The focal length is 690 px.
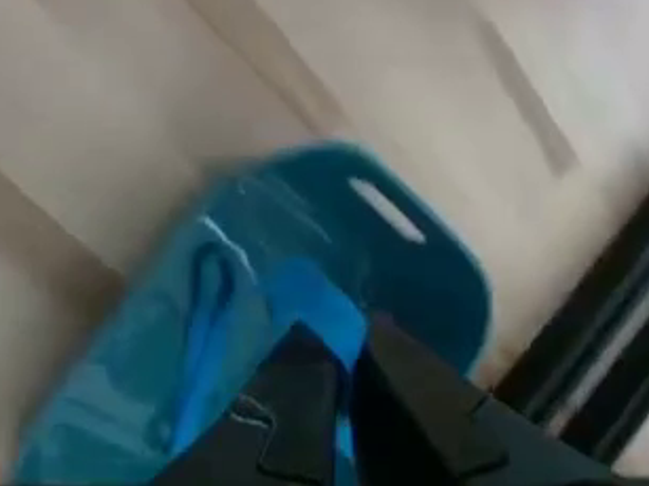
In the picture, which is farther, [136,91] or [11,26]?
[136,91]

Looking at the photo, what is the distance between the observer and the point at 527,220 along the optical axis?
1.021ft

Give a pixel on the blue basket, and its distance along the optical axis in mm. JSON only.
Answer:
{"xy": [250, 339], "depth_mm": 250}

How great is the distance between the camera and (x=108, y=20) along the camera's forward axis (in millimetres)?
212

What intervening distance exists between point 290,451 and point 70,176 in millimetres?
175

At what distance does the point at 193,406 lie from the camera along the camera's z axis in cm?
24.1

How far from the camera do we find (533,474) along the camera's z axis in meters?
0.06

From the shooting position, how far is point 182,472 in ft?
0.20

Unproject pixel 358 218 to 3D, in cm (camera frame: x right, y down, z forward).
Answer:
(1.2, -0.9, 24.4)

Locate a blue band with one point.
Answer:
(208, 305)

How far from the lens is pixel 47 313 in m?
0.22

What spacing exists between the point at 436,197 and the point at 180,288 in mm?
115

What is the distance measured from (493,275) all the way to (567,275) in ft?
0.15

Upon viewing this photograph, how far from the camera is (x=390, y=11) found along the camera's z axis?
0.26 metres

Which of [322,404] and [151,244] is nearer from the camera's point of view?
[322,404]

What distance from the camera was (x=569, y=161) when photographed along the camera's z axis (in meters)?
0.32

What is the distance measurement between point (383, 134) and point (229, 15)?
7.5cm

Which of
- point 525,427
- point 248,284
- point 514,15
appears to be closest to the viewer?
point 525,427

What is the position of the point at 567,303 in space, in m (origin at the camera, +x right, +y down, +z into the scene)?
(0.114, 0.028, 0.331)
